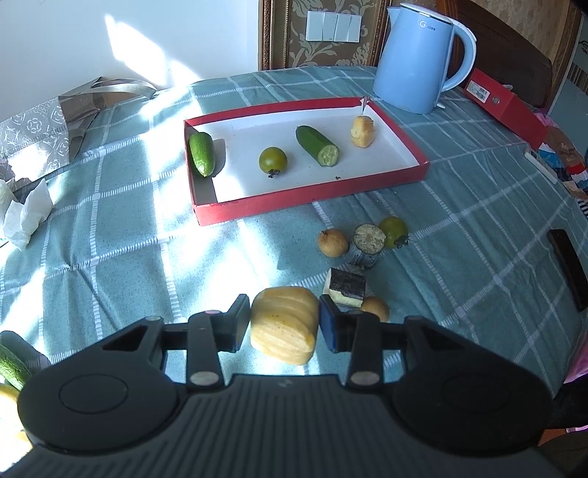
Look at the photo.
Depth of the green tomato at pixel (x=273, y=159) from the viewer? The camera is 31.8 centimeters from the green tomato at pixel (x=273, y=159).
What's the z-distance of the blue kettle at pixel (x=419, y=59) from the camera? The blue kettle at pixel (x=419, y=59) sits about 41.1 centimeters away.
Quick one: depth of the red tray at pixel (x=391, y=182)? I'd say 33.5 centimeters.
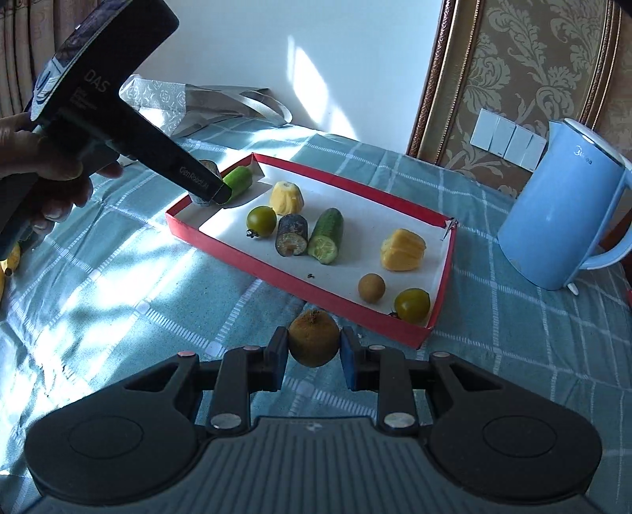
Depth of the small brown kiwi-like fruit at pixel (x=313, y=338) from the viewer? The camera is 13.0 centimeters from the small brown kiwi-like fruit at pixel (x=313, y=338).
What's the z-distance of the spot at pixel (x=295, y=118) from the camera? The spot at pixel (x=295, y=118) sits about 76.7 centimeters away.
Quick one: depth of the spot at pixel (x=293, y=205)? I'd say 34.9 centimeters.
